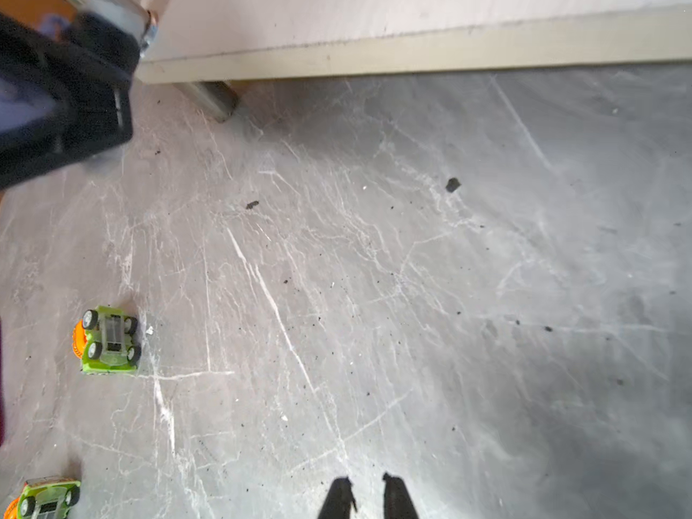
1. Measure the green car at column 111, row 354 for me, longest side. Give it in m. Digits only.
0.044
